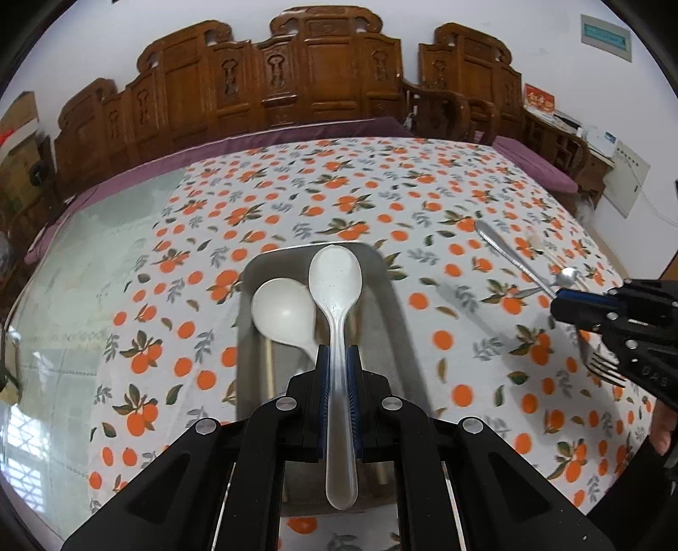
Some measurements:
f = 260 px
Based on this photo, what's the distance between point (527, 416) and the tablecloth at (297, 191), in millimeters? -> 430
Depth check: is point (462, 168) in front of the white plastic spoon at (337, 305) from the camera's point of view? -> nope
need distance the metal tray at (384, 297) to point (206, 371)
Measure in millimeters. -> 182
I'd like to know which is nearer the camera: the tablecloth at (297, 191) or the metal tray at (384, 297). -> metal tray
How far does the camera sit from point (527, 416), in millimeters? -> 172
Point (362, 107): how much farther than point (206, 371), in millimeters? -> 797
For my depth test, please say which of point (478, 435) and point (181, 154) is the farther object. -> point (181, 154)
